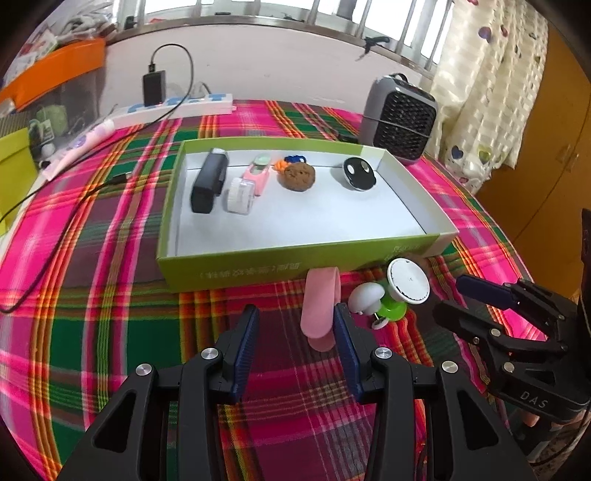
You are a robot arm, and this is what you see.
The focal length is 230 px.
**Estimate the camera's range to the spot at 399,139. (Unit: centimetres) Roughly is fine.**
28 centimetres

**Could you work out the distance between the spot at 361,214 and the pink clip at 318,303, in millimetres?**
117 millimetres

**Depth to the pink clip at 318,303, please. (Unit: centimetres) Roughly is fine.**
13 centimetres

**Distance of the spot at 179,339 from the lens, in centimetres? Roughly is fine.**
11 centimetres

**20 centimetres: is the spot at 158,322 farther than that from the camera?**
no

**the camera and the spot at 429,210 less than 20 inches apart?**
yes

